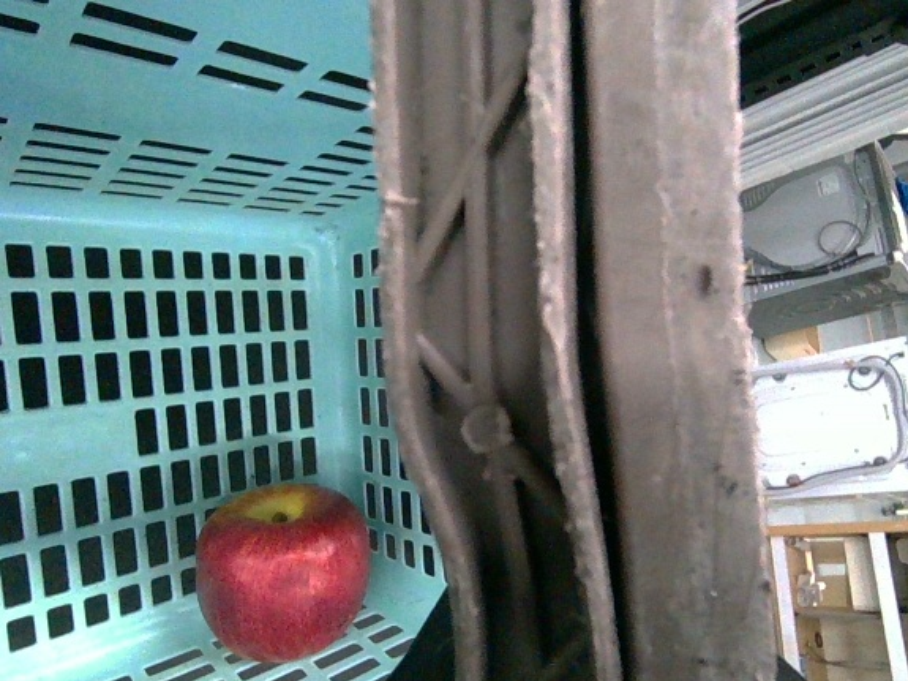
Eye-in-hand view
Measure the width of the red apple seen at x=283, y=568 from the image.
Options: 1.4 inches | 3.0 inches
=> 3.0 inches
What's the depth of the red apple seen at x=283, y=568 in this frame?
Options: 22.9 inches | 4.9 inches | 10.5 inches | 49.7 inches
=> 10.5 inches
